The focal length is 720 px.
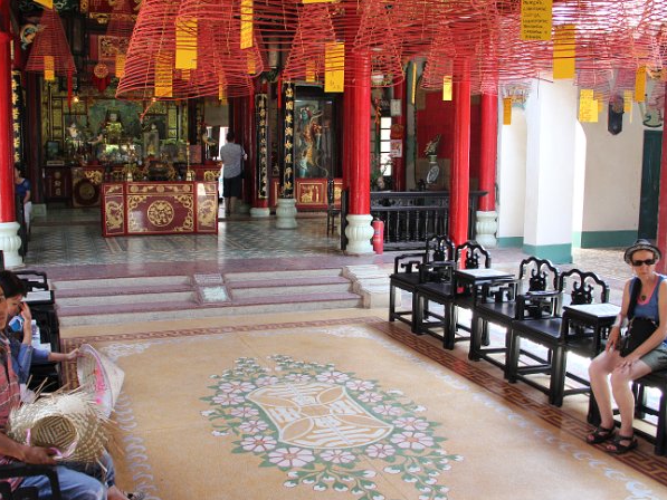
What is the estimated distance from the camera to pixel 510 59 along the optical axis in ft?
15.6

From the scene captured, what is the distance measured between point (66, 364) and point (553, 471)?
2.61 metres

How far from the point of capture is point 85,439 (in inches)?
95.5

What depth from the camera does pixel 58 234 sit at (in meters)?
10.2

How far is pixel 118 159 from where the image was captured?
46.4 feet

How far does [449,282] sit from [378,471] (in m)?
2.78

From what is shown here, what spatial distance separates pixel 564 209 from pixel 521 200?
0.84 m

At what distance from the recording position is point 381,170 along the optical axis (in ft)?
46.5

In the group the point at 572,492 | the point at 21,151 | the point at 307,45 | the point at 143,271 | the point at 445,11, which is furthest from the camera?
the point at 21,151

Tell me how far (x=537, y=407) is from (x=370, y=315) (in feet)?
8.74

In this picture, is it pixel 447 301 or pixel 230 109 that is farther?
pixel 230 109

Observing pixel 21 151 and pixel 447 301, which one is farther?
pixel 21 151

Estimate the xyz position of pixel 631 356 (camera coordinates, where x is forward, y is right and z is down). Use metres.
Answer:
(3.74, 1.54, 0.55)

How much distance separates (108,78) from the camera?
477 inches

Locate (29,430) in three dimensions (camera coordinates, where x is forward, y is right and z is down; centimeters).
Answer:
(238, -101, 60)

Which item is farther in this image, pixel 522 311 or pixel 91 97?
pixel 91 97

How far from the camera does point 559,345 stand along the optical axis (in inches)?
169

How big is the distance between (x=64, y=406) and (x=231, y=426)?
1.70m

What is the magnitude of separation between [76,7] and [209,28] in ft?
21.8

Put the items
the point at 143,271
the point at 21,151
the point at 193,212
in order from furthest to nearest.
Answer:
the point at 21,151, the point at 193,212, the point at 143,271

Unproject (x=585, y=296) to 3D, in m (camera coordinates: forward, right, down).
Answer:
(4.57, 1.60, 0.29)

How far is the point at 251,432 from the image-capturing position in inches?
154

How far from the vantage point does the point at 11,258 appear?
7.55 metres
